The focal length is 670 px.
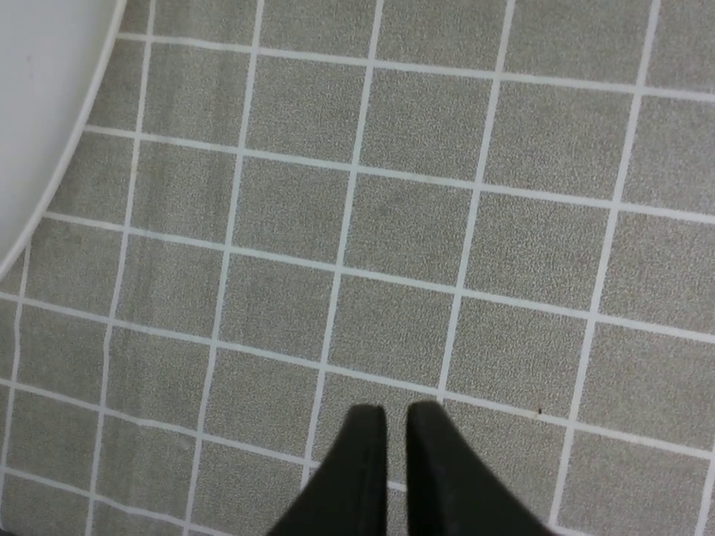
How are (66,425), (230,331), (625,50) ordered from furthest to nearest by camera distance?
(66,425)
(230,331)
(625,50)

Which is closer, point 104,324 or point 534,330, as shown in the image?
point 534,330

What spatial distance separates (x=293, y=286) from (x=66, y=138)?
0.111 meters

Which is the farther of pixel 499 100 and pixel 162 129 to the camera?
pixel 162 129

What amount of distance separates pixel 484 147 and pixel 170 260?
0.455 feet

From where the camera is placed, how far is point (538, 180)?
0.246 m

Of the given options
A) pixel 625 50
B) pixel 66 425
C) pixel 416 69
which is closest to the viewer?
pixel 625 50

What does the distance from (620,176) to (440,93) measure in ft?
0.236

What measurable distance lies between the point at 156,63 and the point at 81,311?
11.3cm

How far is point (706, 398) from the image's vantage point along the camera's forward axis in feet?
0.770

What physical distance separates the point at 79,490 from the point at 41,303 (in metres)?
0.086

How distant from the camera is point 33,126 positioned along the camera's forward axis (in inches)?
11.75

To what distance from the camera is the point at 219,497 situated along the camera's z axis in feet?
0.942

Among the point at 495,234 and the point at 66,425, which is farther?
the point at 66,425

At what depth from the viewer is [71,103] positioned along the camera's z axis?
289 mm

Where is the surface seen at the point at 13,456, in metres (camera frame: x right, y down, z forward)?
(-0.160, 0.088, 0.315)

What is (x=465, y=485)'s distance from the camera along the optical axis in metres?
0.086

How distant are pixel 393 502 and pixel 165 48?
20.8 cm

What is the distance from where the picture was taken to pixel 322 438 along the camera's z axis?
0.898 feet

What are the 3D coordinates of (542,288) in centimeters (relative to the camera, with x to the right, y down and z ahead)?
(6.8, 0.8, 24.8)

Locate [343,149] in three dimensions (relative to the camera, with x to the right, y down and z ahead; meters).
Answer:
(-0.005, -0.047, 0.266)

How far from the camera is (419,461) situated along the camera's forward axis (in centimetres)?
10.0

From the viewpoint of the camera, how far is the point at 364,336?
267 mm
